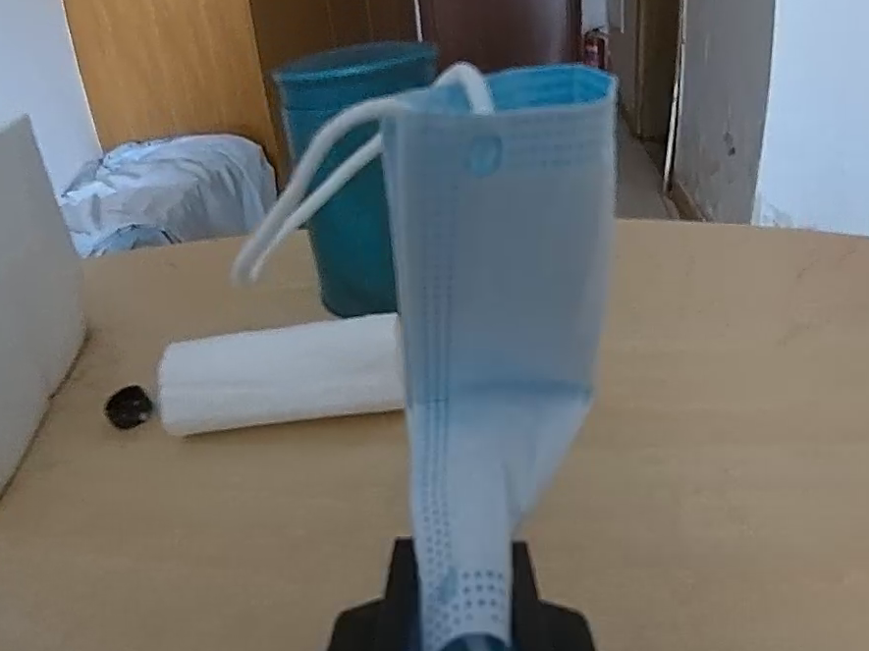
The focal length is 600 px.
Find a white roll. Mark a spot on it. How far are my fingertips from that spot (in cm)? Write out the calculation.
Where the fingertips would meet: at (463, 569), depth ≈ 12.9 cm
White roll: at (329, 366), depth ≈ 25.8 cm
Forward = object depth - fingertip depth = 25.8 - 12.9 = 12.9 cm
Right of the fingertips ≈ -5.7 cm
Down from the fingertips ≈ -5.2 cm
Straight-line distance = sqrt(forward^2 + right^2 + down^2) = sqrt(12.9^2 + (-5.7)^2 + (-5.2)^2) = 15.0 cm
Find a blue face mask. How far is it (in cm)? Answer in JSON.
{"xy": [498, 167], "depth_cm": 8.6}
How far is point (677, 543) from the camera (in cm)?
21.4
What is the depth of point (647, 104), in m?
2.52
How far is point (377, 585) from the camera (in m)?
0.21
